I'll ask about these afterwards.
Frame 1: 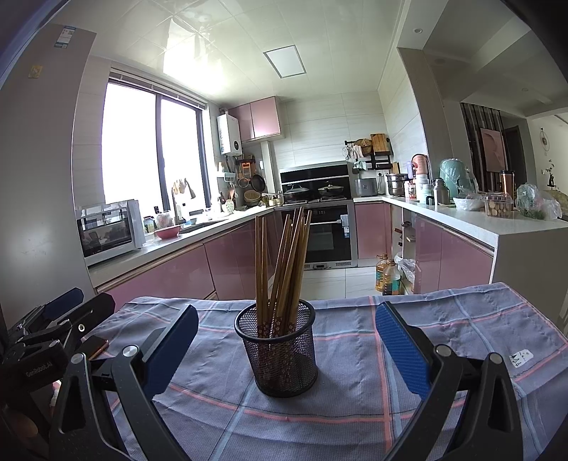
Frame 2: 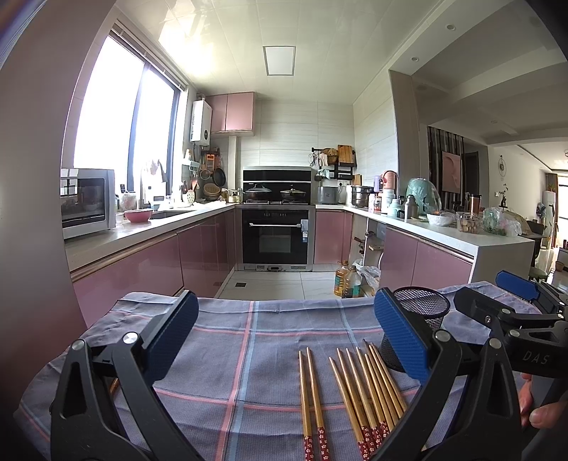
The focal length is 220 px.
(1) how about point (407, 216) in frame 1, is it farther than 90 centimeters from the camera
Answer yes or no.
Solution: Yes.
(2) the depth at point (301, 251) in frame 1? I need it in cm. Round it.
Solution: Around 26 centimeters.
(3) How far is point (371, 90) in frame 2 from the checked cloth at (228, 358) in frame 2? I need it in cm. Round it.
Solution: Around 278 centimeters.
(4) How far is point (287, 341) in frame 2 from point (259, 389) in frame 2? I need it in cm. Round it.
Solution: Around 11 centimeters.
